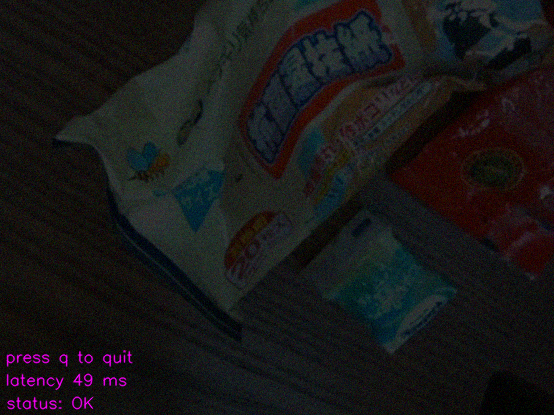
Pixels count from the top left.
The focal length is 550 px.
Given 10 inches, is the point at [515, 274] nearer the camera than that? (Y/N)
N
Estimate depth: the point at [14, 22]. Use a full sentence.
From where the picture was taken, the point at [14, 22] is about 8 inches away.
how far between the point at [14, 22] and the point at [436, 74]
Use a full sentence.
From the point at [14, 22] to the point at [436, 74] it is 7 inches.
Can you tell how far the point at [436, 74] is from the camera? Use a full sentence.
The distance from the camera to the point at [436, 74] is 10 inches.
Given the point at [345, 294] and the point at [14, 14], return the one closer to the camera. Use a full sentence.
The nearer to the camera, of the point at [345, 294] and the point at [14, 14], is the point at [14, 14].
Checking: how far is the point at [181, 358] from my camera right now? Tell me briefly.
The point at [181, 358] is at a depth of 12 inches.
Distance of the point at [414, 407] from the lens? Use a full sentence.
The distance from the camera to the point at [414, 407] is 15 inches.
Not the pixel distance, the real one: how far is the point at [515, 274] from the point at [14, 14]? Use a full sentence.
Taking depth into account, the point at [515, 274] and the point at [14, 14] are 13 inches apart.
